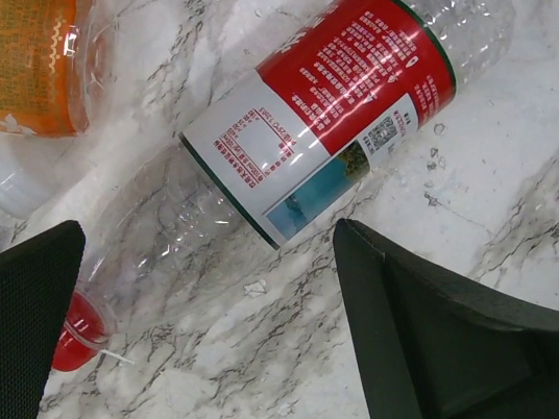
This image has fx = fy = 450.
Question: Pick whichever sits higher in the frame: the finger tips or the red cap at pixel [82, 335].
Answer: the finger tips

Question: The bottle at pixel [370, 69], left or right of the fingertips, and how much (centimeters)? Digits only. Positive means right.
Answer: 5.6

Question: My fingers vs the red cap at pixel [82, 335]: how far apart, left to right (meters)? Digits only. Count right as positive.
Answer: -0.054

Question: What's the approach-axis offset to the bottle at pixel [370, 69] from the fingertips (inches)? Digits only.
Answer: 1.8

